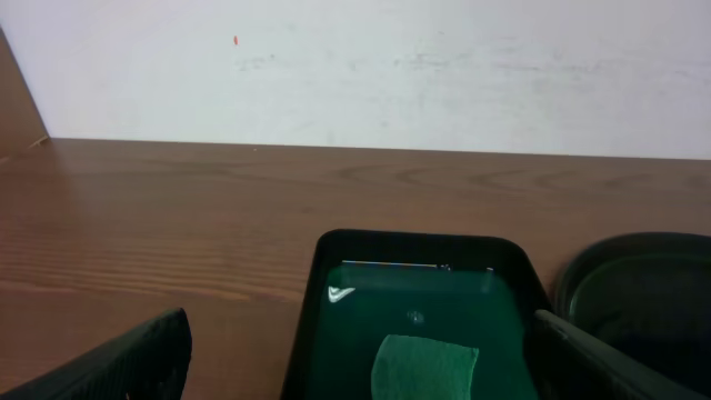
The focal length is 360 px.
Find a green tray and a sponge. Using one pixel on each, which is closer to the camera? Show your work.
Green tray: at (422, 272), depth ~ 34.7 cm
Sponge: at (428, 367), depth ~ 23.4 cm
Depths: 23.4 < 34.7
Answer: sponge
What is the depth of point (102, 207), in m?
0.44
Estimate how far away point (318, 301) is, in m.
0.30
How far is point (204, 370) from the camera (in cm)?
25.9
